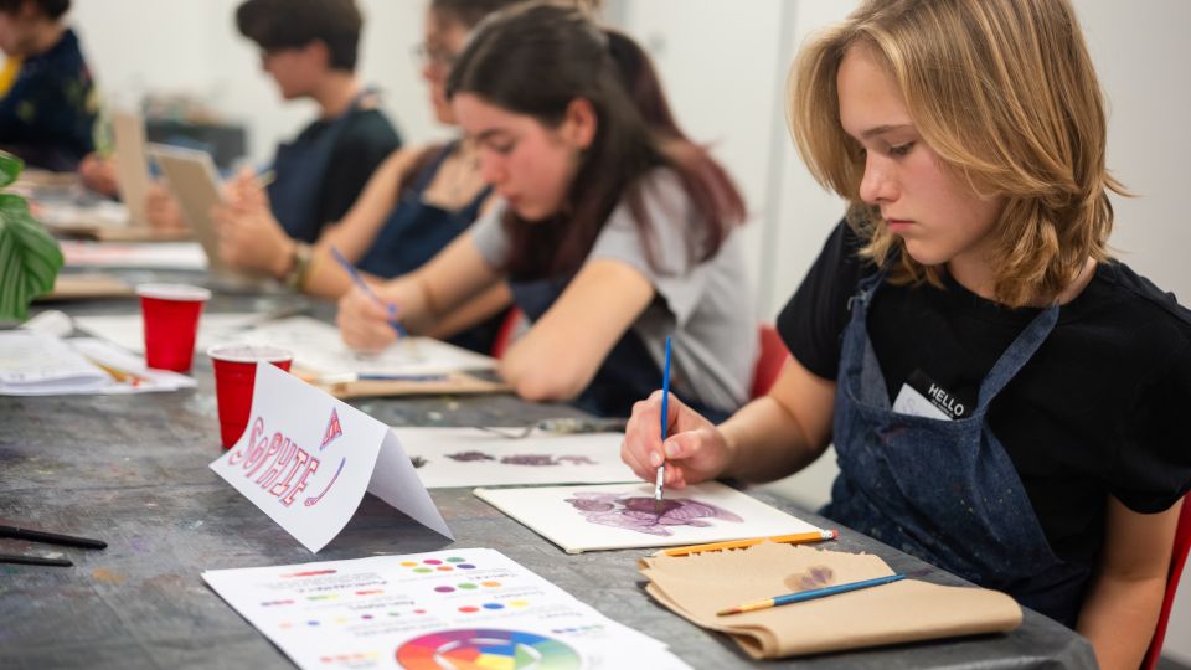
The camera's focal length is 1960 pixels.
| depth reading for the white paper near (639, 516) | 1.41 m |
| the folded name card camera range | 1.37 m |
| pixel (907, 138) or the brown paper napkin in front | The brown paper napkin |
| viewer distance to the blue paintbrush near (663, 429) | 1.49 m |
| depth to pixel (869, 313) | 1.61 m |
| Euclidean pixel (976, 111)–the brown paper napkin near (826, 613) | 0.43 m |
| distance from camera to pixel (976, 111) | 1.43 m |
